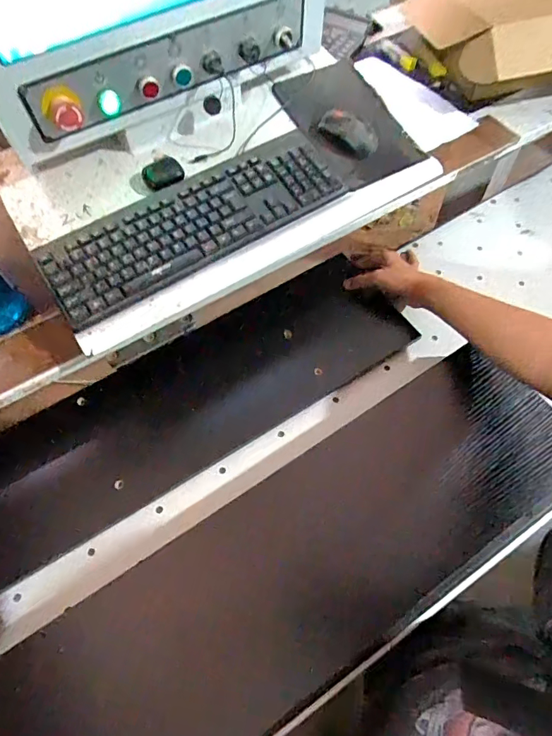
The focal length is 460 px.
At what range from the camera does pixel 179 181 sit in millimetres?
661

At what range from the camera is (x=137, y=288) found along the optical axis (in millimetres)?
599

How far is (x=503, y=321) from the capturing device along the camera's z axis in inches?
22.43

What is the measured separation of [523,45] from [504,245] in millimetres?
329

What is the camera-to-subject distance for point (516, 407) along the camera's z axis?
625 mm

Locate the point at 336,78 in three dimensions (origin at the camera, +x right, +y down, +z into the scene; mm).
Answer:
(103, -488, 767)

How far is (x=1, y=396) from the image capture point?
585 mm

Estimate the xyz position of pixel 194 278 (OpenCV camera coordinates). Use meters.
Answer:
(-0.110, -0.122, 0.618)

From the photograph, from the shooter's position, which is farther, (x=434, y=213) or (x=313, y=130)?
(x=434, y=213)

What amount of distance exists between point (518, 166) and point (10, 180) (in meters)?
1.476

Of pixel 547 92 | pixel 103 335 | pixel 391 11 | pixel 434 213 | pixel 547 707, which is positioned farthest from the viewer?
pixel 434 213

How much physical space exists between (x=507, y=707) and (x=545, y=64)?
3.195 ft

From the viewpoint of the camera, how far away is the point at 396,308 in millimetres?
768

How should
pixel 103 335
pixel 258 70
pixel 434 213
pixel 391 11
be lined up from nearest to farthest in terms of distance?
pixel 103 335 → pixel 258 70 → pixel 391 11 → pixel 434 213

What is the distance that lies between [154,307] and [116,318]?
0.050m

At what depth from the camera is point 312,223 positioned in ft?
2.229

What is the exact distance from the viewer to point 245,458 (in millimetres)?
661

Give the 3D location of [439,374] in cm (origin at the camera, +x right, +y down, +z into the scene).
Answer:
(22.8, 0.9, 63.5)

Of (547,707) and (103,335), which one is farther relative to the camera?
(103,335)

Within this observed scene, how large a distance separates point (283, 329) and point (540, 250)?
0.501 metres

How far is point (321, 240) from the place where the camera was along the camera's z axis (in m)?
0.701

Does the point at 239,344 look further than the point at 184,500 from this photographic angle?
Yes

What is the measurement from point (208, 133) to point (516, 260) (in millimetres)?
584
